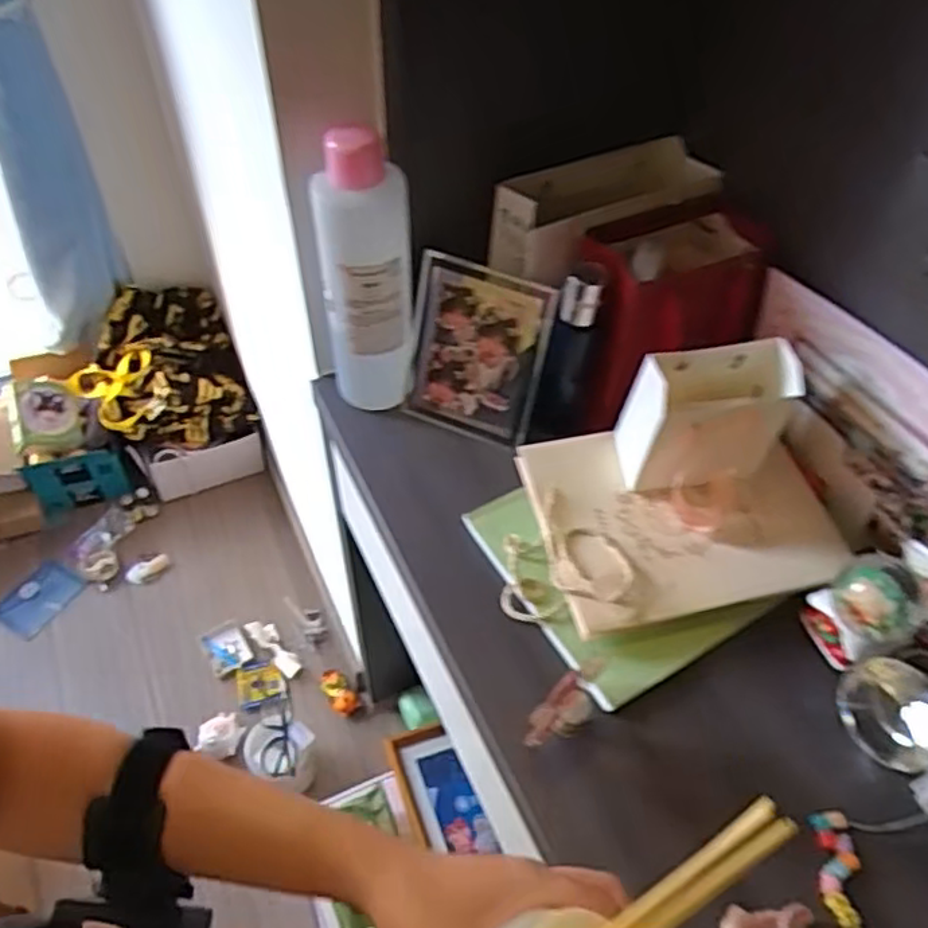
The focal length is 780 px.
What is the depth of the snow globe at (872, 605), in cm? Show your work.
Opposite edges: (813, 643), (917, 579)
Real size ~ 9.4 cm
Size in the image = sqrt((917 - 813)**2 + (643 - 579)**2) = 122 px
Distance = focal length * real size / size in the image = 780 * 9.4 / 122 = 60.1 cm
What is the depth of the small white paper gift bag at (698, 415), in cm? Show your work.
Opposite edges: (627, 395), (803, 395)
Real size ~ 14.5 cm
Size in the image = 803 - 627 = 176 px
Distance = focal length * real size / size in the image = 780 * 14.5 / 176 = 64.3 cm
